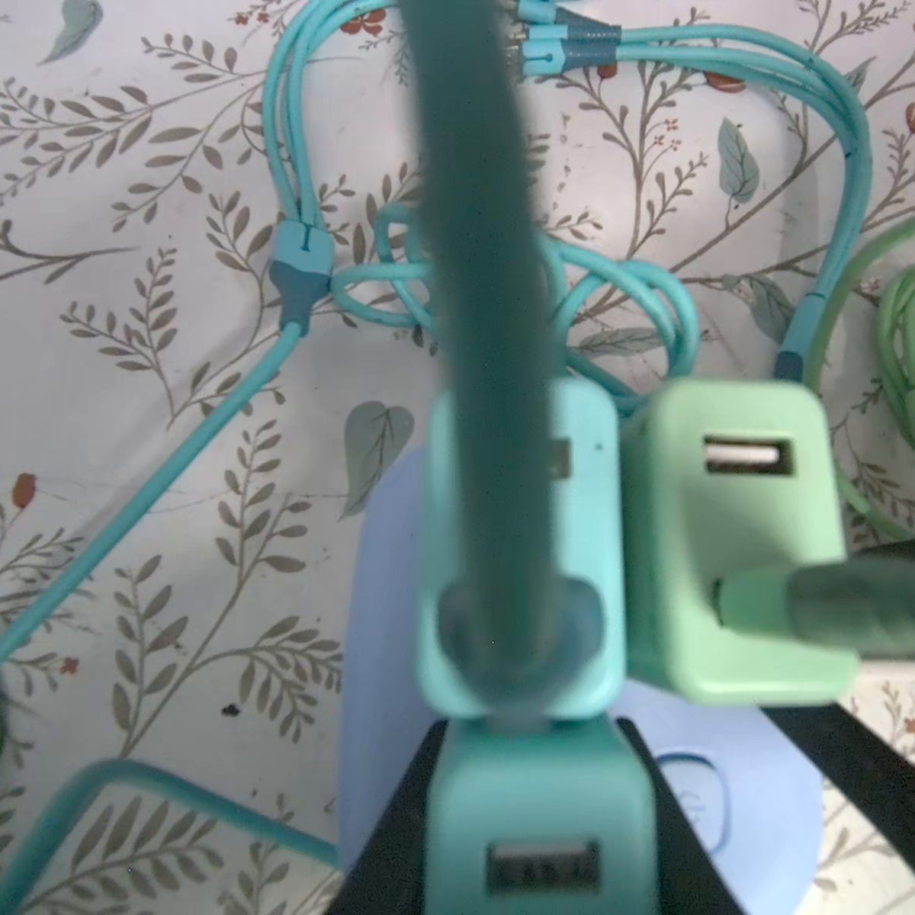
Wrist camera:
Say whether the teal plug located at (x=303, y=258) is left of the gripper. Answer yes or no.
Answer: Yes
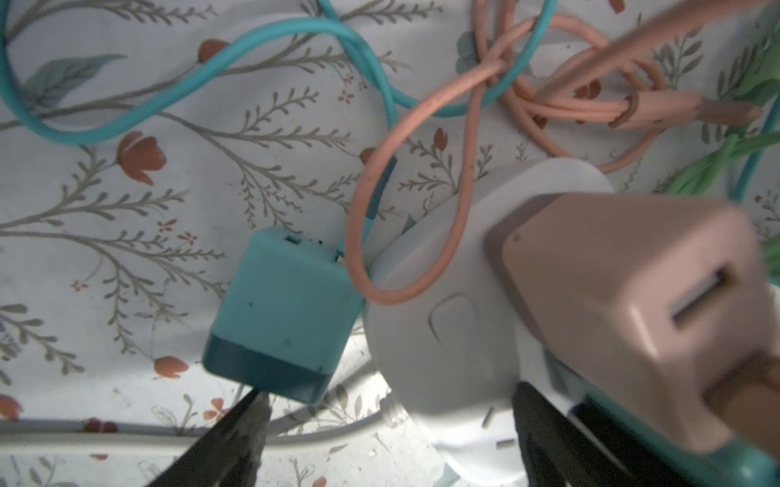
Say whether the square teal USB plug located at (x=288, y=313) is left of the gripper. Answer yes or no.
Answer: Yes
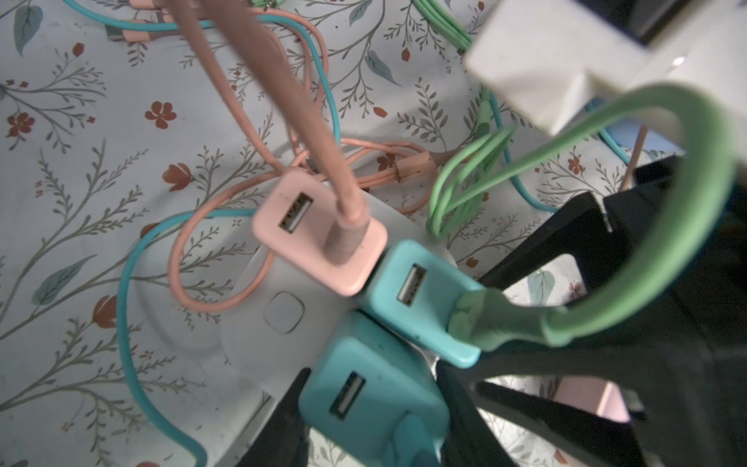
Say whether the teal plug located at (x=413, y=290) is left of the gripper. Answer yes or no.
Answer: No
